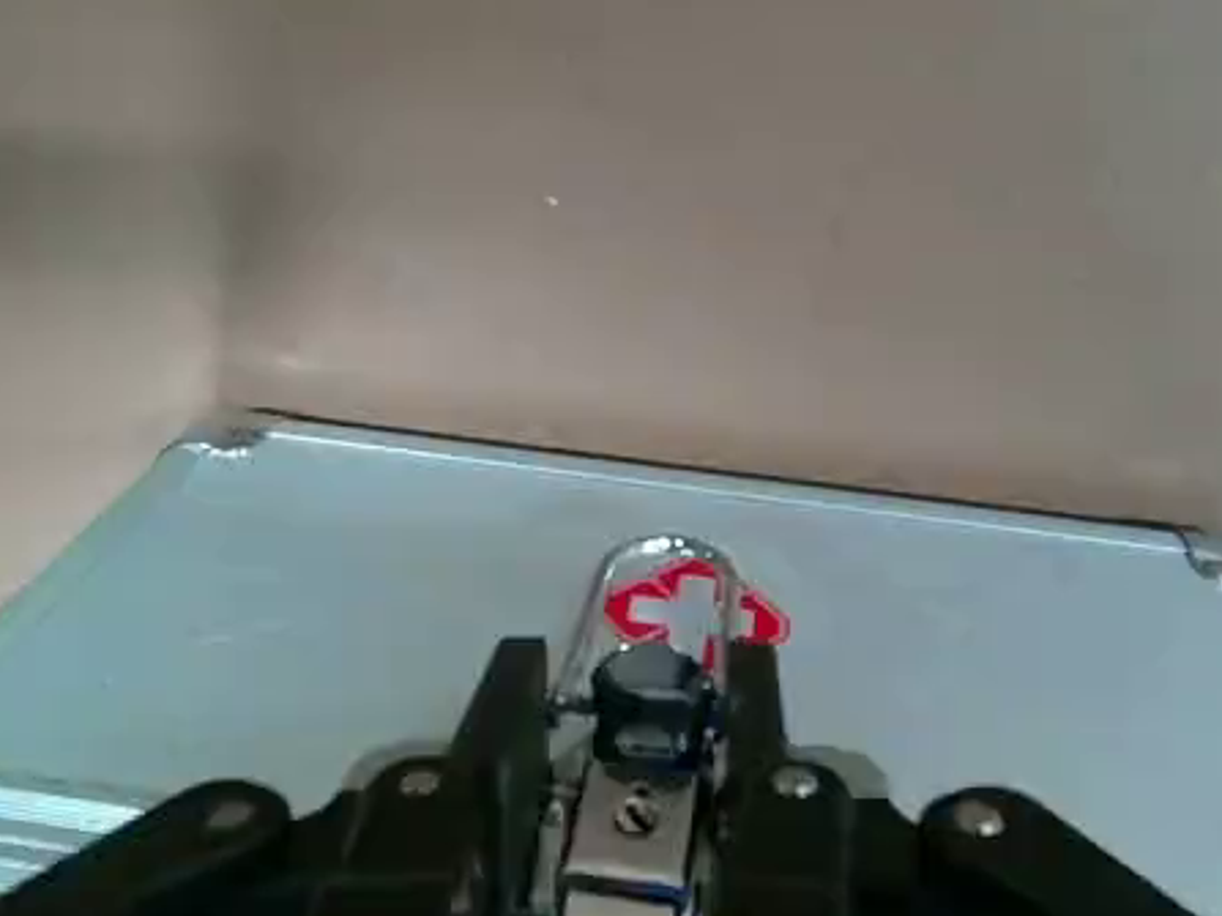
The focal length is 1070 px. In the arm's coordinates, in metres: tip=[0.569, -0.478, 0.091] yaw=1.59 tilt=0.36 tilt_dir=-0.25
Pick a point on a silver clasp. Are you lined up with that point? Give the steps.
Silver clasp: at (638, 843)
Spot straight below the gripper: (640, 698)
Gap right in the image ≈ 0.004 m
Gap up in the image ≈ 0.000 m
Image right, in the arm's axes = (cos(yaw), sin(yaw)) = (cos(1.59), sin(1.59)) = (-0.019, 1.000)
Image up, in the arm's axes = (-sin(yaw), cos(yaw)) = (-1.000, -0.019)
Move = gap right * image right + gap up * image up = 0.004 * (-0.019, 1.000) + 0.000 * (-1.000, -0.019) = (0.000, 0.004) m
New position = tip + move = (0.569, -0.478) + (0.000, 0.004) = (0.569, -0.474) m
Distance to move = sqrt(0.000^2 + 0.004^2) = 0.004 m
Lined up (within 0.02 m)? 0.004 < 0.02, so yes
